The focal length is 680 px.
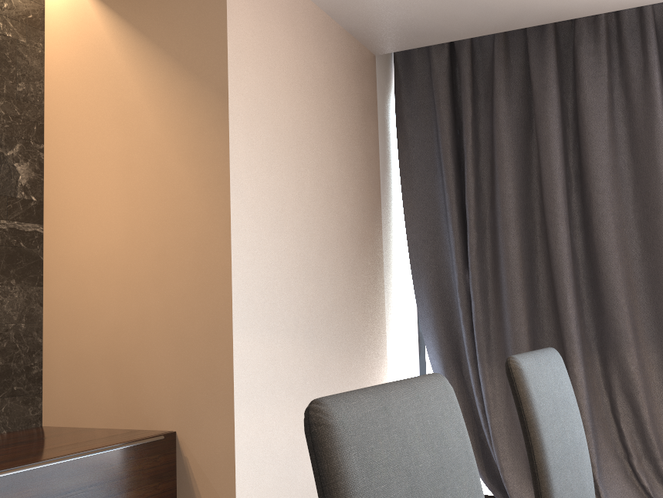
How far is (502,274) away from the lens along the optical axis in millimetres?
3492

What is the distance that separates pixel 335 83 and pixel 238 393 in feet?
5.21

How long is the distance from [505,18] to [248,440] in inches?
90.1

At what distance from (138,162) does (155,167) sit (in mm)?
92

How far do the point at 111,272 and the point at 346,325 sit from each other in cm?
103

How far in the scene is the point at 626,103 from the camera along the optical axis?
339 centimetres

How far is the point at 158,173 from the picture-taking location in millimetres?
2656

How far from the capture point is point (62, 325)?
287 centimetres

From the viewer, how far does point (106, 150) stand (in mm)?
2813

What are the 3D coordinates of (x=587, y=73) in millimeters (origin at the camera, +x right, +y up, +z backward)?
(1332, 917, -3411)

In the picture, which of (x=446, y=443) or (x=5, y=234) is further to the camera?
(x=5, y=234)

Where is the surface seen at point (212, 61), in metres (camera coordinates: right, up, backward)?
(-0.42, 0.68, -2.56)

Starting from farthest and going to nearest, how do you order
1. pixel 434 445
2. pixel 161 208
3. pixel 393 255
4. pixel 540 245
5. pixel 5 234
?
pixel 393 255
pixel 540 245
pixel 5 234
pixel 161 208
pixel 434 445

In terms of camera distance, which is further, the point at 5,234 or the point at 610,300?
the point at 610,300

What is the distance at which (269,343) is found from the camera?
103 inches

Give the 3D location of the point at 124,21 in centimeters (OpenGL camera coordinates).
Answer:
(-80, 89, -282)

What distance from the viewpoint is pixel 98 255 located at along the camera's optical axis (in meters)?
2.80

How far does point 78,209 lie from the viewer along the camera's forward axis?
2876 millimetres

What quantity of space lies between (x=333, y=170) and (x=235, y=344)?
3.58ft

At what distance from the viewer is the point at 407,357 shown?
382cm

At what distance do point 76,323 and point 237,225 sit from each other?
83 centimetres

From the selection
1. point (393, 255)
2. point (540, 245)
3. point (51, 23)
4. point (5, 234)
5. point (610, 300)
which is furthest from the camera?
point (393, 255)

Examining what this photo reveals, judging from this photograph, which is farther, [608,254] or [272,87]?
[608,254]
